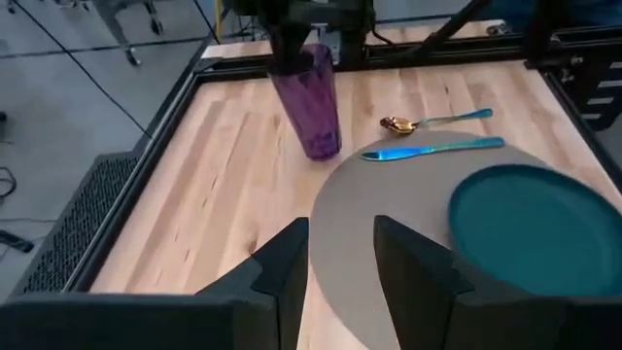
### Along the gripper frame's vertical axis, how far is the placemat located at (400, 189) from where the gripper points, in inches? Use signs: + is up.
-4.8

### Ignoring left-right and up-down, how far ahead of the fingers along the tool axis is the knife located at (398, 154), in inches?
16.2

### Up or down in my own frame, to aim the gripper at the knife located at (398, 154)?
down

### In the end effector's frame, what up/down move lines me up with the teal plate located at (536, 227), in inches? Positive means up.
-5.5

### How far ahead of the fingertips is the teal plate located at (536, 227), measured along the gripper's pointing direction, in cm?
26.0

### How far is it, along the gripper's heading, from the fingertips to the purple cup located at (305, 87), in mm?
340

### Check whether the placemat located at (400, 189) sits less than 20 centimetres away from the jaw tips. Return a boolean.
False

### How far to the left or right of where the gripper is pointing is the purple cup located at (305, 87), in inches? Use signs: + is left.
0.9

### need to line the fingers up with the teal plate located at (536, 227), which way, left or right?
right

